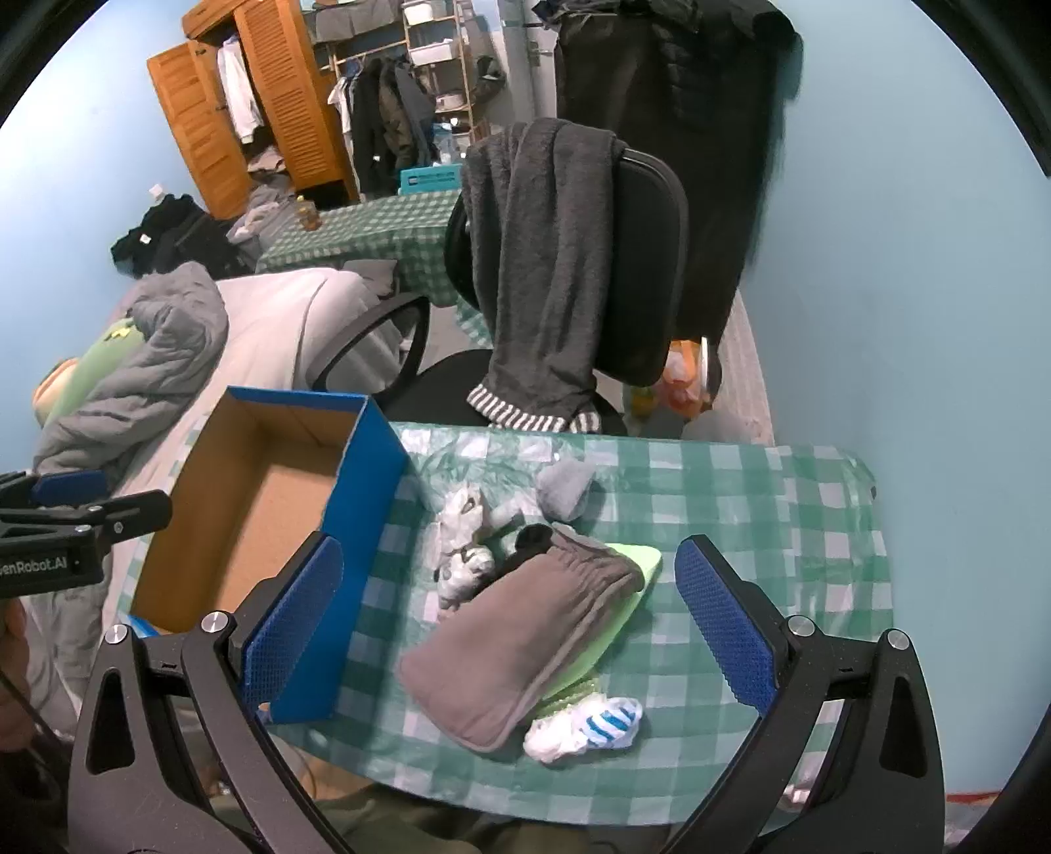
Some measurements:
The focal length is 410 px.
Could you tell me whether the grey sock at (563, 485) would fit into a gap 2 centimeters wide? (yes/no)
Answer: no
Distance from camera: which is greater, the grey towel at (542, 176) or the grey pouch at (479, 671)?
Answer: grey towel
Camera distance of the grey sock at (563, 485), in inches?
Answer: 14.1
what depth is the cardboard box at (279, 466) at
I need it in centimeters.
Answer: 46.0
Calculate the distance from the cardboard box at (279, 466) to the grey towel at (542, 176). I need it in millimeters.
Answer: 548
